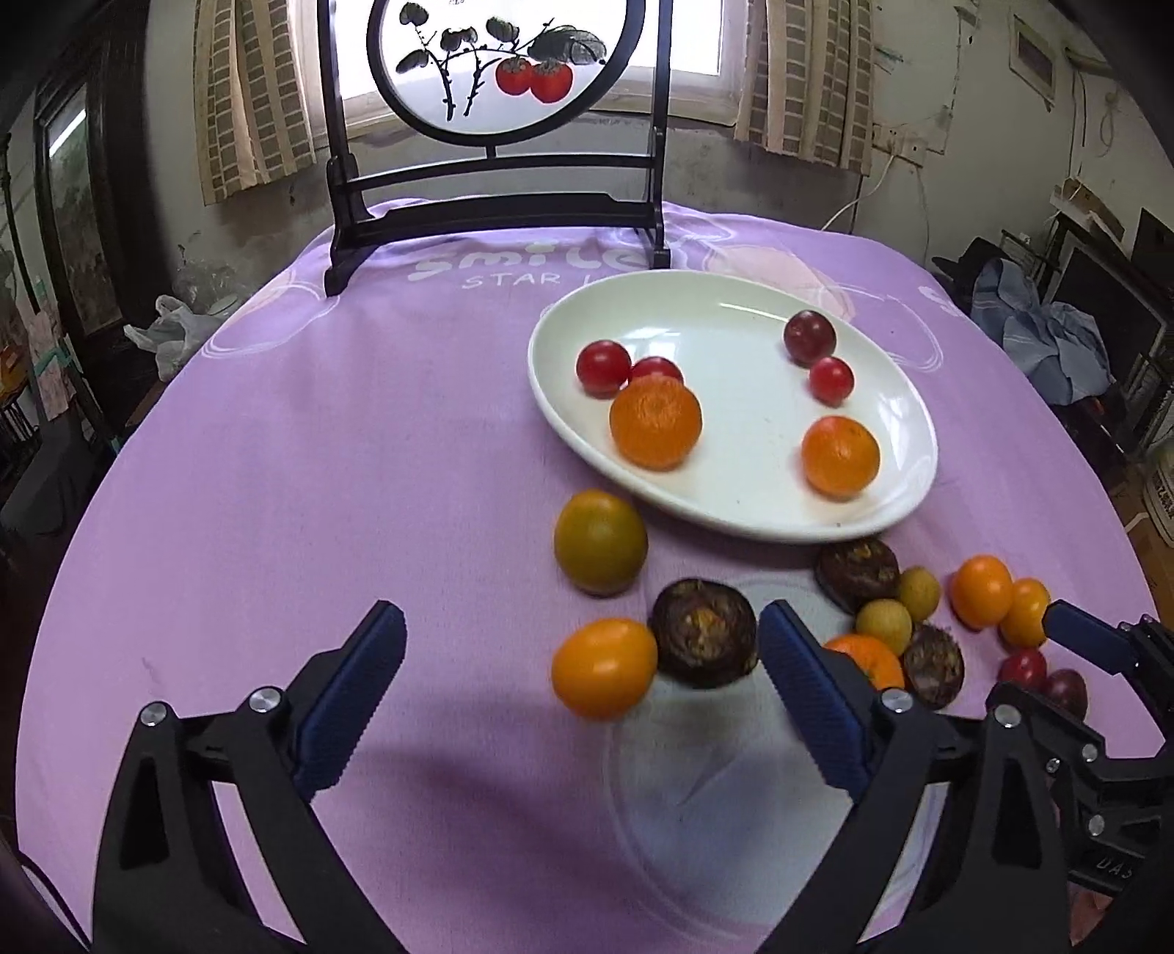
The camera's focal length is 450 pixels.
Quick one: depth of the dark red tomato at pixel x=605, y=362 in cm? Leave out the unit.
24.1
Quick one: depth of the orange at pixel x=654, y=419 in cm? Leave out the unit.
20.4
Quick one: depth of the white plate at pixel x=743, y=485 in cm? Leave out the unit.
21.7
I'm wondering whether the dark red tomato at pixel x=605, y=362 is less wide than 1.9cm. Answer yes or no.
No.
